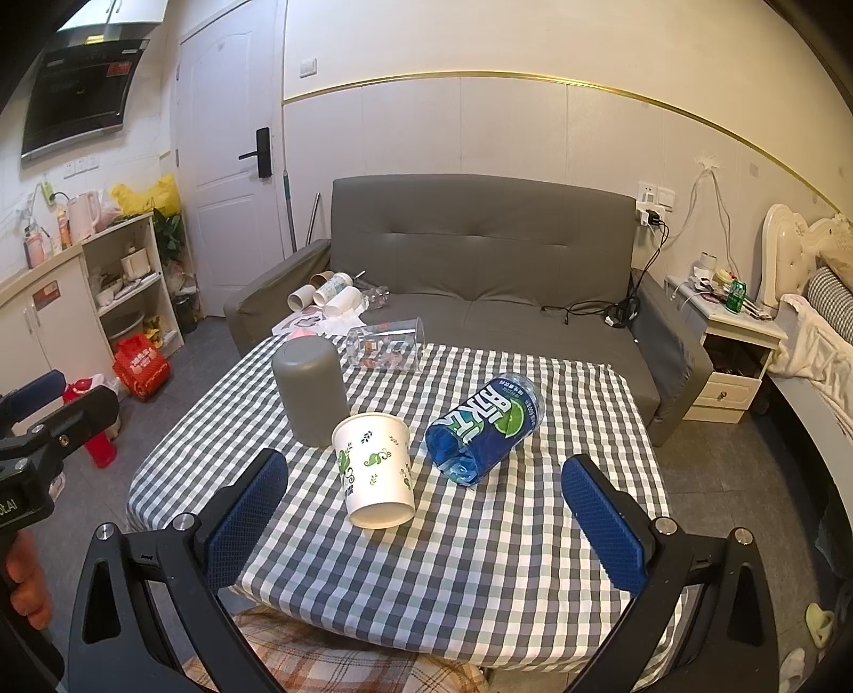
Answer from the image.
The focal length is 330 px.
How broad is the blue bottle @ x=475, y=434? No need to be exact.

approx. 6 cm

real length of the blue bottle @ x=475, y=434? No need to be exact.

approx. 12 cm

